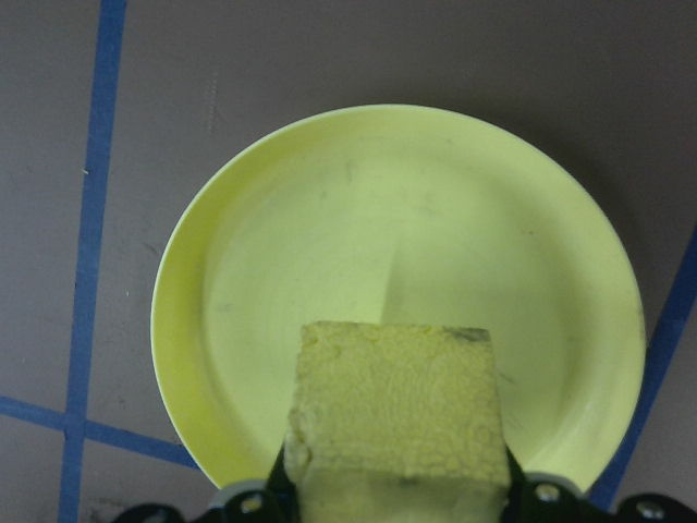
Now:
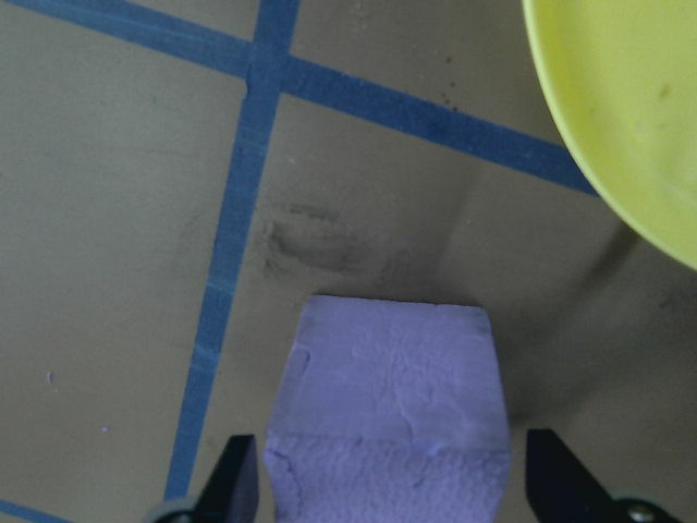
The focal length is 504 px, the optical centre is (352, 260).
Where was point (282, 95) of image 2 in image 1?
[85, 439]
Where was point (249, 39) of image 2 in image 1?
[63, 412]
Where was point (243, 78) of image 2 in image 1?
[62, 431]
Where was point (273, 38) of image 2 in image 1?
[76, 411]
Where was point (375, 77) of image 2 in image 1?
[134, 430]
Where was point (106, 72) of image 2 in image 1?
out of view
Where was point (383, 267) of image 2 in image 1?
out of view
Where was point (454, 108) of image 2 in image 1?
[180, 444]
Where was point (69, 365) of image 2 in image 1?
out of view
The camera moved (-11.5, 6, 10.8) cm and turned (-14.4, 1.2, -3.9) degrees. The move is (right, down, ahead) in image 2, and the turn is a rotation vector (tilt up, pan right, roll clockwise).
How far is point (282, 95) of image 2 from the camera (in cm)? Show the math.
Same point in image 1: (85, 439)
Lens distortion: small
Without the rotation = (85, 439) rotated by (14.4, -1.2, 3.9) degrees = (78, 289)
Shift in x = 78 − 282 = -204 px
Pixels from centre = 78 − 352 = -274 px
Depth = (focal length × move right − pixels from centre × move ahead) / shift = (504 × (-11.5) − (-274) × 10.8) / (-204) = (-5796 − (-2959.2)) / (-204) = -2836.8 / (-204) = 13.9 cm
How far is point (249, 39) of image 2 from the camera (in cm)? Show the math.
Same point in image 1: (63, 412)
Lens distortion: small
Without the rotation = (63, 412) rotated by (14.4, -1.2, 3.9) degrees = (55, 263)
Shift in y = 263 − 39 = 224 px
Pixels from centre = 263 − 260 = 3 px
Depth = (focal length × move down − pixels from centre × move ahead) / shift = (504 × 6 − 3 × 10.8) / 224 = (3024 − 32.4) / 224 = 2991.6 / 224 = 13.4 cm
